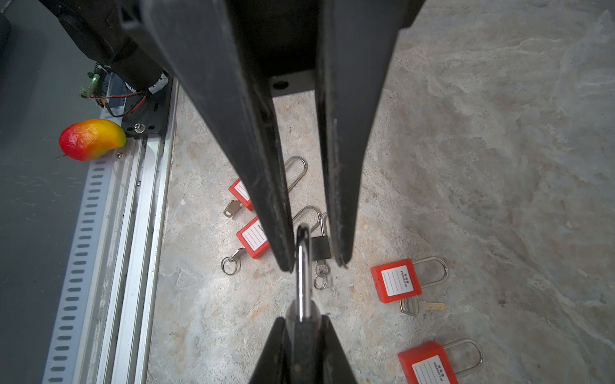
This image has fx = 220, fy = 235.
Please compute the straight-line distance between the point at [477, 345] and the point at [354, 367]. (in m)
0.142 meters
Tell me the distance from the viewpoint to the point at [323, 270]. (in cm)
27.8 centimeters
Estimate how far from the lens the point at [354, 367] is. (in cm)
25.2 centimeters
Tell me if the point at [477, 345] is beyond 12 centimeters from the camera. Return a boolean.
true
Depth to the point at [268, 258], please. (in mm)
290 millimeters
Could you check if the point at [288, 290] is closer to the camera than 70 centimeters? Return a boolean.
true
